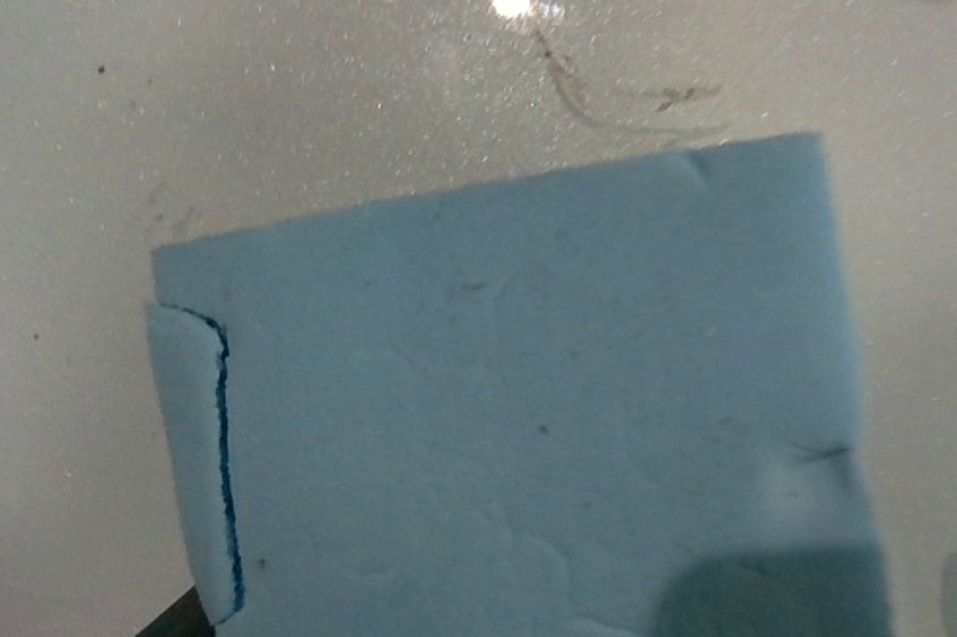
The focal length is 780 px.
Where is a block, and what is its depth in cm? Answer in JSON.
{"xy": [522, 510], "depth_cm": 6.4}
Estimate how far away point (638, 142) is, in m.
0.127
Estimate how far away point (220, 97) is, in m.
0.137
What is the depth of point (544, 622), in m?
0.064
